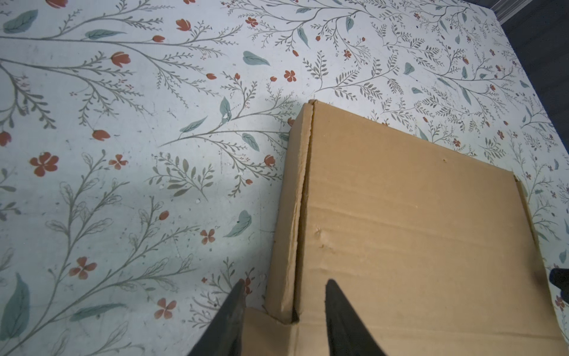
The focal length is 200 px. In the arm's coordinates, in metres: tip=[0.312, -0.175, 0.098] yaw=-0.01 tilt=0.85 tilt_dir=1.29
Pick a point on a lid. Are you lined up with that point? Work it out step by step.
Lid: at (415, 230)
Where the gripper would land if lowered vertically: (253, 276)
Gap right in the picture: about 0.130 m
Gap up in the picture: about 0.034 m
Picture right, in the arm's axes = (cos(yaw), sin(yaw)) = (cos(-0.01), sin(-0.01)) = (1.000, -0.010)
Picture up, in the arm's axes = (-sin(yaw), cos(yaw)) = (0.010, 1.000)
Move = gap right * picture right + gap up * picture up = 0.130 * (1.000, -0.010) + 0.034 * (0.010, 1.000) = (0.130, 0.033) m
Goal = tip + move = (0.312, -0.175) + (0.130, 0.033) = (0.442, -0.142) m
Length of the move = sqrt(0.130^2 + 0.033^2) = 0.134 m
Lined up (within 0.02 m)? 0.134 >= 0.02, so no
